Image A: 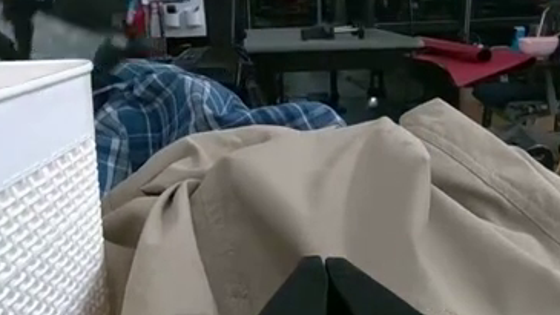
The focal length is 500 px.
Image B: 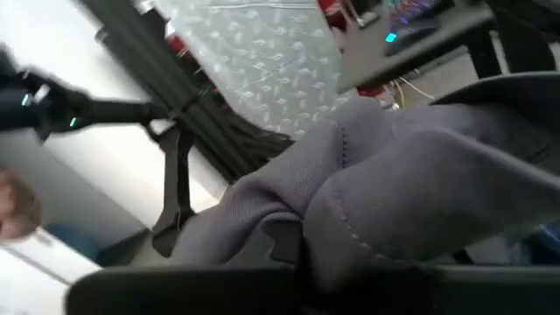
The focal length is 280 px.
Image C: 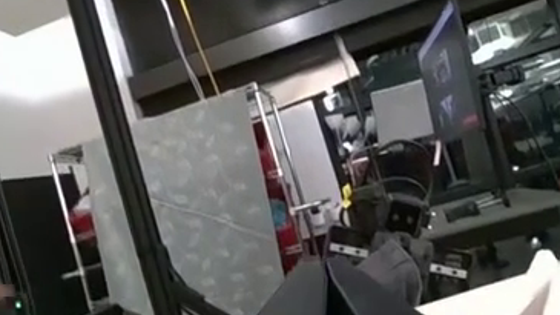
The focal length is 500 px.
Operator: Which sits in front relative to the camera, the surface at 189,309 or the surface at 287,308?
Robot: The surface at 287,308.
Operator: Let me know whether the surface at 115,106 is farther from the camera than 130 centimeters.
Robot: No.
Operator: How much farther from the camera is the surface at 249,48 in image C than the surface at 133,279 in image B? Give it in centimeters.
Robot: 326 centimeters.
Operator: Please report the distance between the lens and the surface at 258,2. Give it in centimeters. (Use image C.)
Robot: Approximately 332 centimeters.
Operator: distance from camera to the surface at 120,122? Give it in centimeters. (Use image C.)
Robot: Approximately 84 centimeters.
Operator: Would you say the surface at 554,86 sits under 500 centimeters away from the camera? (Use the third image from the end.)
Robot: Yes.
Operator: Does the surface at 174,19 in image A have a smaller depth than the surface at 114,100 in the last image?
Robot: No.
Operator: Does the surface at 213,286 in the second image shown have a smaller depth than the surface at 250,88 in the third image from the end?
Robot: Yes.
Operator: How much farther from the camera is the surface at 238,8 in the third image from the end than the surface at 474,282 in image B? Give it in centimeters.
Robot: 73 centimeters.
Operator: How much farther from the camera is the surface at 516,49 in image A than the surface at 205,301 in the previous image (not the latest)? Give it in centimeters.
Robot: 272 centimeters.
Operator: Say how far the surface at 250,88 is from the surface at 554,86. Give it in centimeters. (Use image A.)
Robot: Approximately 270 centimeters.
